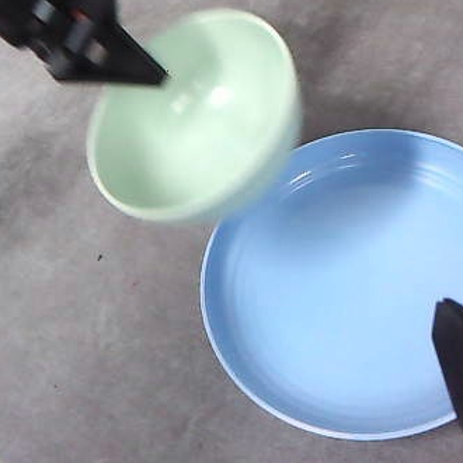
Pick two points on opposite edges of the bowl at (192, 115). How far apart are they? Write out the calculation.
Real size ≈ 14.3 cm
Edges: (120, 208), (278, 34)
Size in the image = √((278 − 120)² + (208 − 34)²) = 235 px
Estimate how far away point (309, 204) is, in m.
0.43
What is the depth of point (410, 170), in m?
0.41
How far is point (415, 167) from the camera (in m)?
0.41
